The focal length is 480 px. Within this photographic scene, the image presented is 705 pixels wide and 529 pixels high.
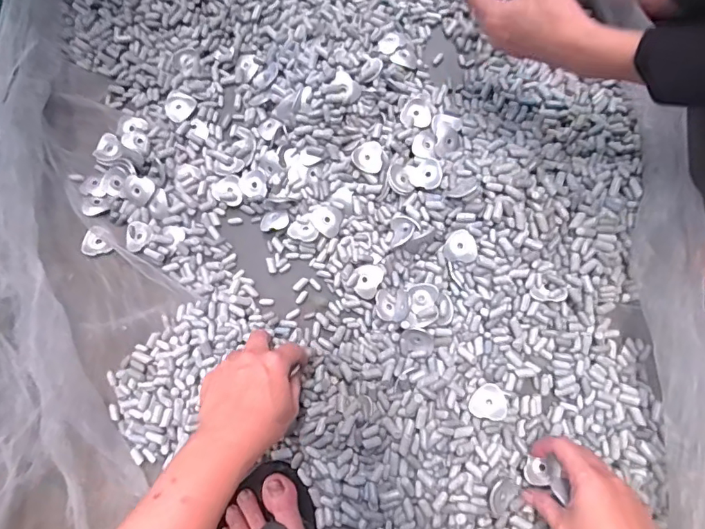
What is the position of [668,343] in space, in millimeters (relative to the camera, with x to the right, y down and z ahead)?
(292, 73, 447)

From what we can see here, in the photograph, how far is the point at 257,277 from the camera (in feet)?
1.805

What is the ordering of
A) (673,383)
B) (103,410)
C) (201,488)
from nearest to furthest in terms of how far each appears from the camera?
(201,488) < (673,383) < (103,410)

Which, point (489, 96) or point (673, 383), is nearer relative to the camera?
point (673, 383)

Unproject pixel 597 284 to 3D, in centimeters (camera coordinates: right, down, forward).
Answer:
(25.5, 2.0, 50.3)

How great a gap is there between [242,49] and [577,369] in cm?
54.3

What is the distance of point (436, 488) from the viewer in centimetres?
45.3

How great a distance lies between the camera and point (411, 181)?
53.4 cm

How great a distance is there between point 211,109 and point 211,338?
0.940ft

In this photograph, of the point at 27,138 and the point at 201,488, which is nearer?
the point at 201,488

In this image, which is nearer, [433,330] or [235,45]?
[433,330]

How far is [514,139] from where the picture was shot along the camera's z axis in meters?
0.528

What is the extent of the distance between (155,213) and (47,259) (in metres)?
0.120

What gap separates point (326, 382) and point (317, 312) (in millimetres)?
77

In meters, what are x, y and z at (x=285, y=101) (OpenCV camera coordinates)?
(-0.077, -0.188, 0.557)

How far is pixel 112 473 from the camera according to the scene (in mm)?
473

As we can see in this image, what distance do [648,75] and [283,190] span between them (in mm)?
366

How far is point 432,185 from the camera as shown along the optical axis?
524 millimetres

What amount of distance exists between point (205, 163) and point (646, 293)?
1.655 ft

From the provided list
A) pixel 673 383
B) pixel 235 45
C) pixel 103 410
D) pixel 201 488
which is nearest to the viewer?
pixel 201 488

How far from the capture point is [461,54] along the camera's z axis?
611 mm

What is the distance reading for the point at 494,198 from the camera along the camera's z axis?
0.498m

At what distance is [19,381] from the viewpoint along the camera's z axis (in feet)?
1.560
